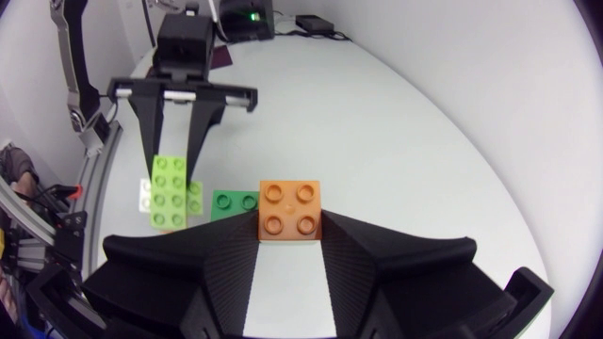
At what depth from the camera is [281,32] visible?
89.6cm

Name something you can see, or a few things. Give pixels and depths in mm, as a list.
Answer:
- orange brick (289, 209): 109 mm

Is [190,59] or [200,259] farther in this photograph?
[190,59]

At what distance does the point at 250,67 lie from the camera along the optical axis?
0.630m

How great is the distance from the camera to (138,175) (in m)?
0.347

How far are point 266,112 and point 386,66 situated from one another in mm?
503

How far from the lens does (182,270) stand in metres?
0.036

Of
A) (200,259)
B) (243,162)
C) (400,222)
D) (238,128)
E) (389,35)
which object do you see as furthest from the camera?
(389,35)

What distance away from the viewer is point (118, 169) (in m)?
0.355

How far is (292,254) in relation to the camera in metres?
0.269

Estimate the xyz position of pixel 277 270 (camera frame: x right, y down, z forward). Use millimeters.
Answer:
(-21, 147, 254)

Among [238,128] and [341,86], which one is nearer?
[238,128]

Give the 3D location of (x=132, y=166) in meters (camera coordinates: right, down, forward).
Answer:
(-0.343, 0.016, 0.363)

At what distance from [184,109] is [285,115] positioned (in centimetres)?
26.2

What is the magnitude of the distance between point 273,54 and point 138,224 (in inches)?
26.53

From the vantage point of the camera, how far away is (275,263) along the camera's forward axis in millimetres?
260

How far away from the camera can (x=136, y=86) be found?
151mm

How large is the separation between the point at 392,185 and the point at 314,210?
0.283 meters
